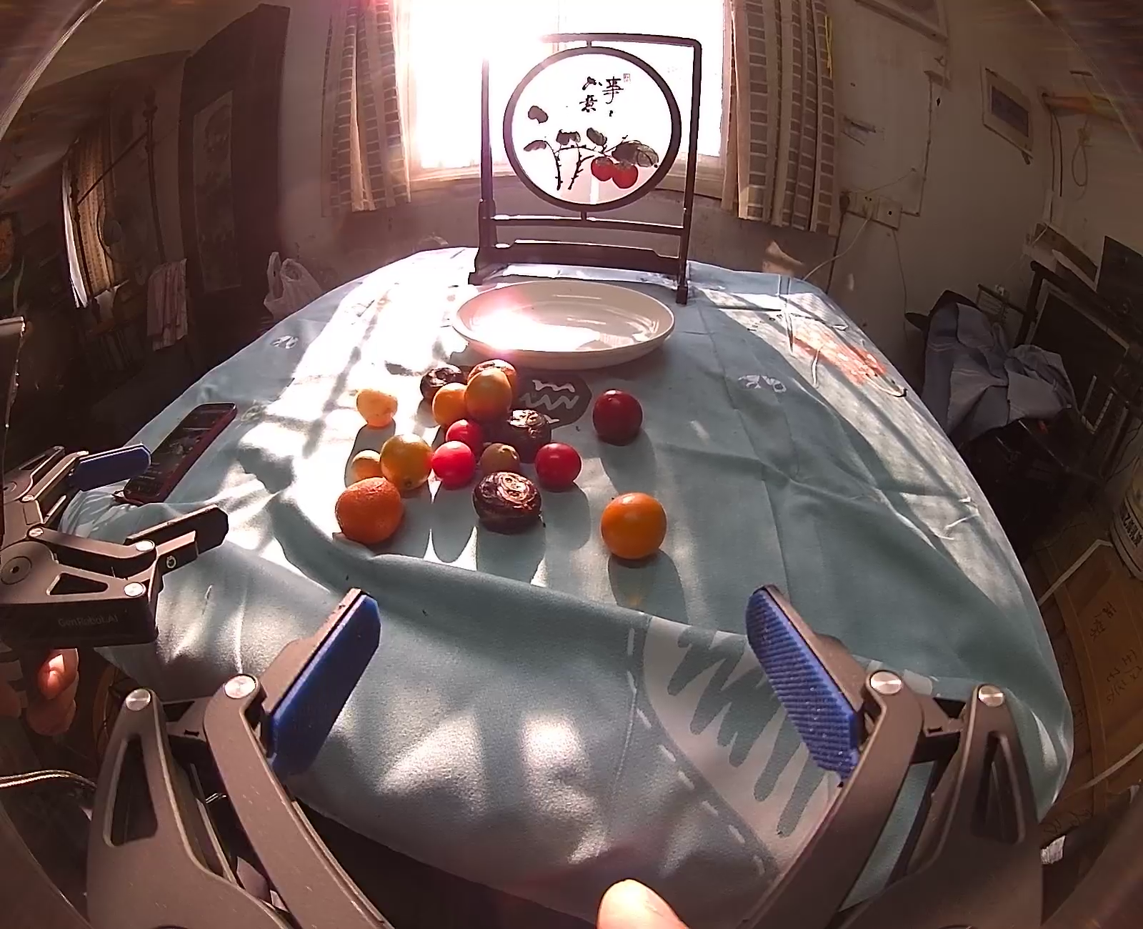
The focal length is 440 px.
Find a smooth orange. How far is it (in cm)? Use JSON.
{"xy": [406, 456], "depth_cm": 28.4}
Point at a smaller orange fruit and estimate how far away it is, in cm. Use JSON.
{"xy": [633, 524], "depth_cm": 24.0}
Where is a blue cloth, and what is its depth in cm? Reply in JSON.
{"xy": [561, 720], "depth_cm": 16.3}
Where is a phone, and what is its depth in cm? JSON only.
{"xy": [204, 424], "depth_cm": 35.5}
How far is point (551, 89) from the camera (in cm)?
52.2
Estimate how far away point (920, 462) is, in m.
0.317
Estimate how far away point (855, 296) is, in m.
1.094
